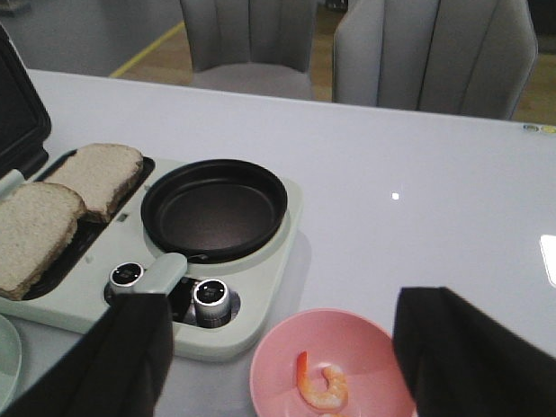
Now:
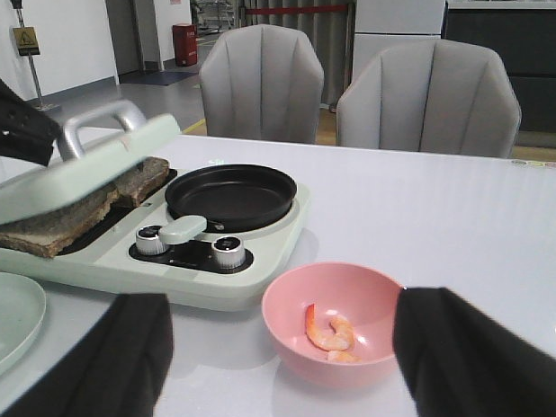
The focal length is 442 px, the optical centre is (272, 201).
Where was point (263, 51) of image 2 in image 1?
out of view
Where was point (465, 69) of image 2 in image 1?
out of view
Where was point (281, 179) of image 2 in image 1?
[269, 179]
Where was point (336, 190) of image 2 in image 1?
[330, 169]
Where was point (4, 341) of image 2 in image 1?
out of view
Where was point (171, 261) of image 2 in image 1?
hidden
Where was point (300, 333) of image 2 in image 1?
[290, 388]
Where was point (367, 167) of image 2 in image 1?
[365, 134]
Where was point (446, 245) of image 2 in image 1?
[447, 251]
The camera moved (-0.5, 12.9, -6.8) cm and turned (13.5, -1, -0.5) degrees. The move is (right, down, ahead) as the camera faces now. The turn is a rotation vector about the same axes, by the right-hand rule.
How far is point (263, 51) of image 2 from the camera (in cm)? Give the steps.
In image 1: out of view, so can't triangulate
Depth by eye ≈ 180.7 cm
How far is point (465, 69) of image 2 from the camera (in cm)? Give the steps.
In image 1: out of view, so can't triangulate
Depth by eye ≈ 123.1 cm
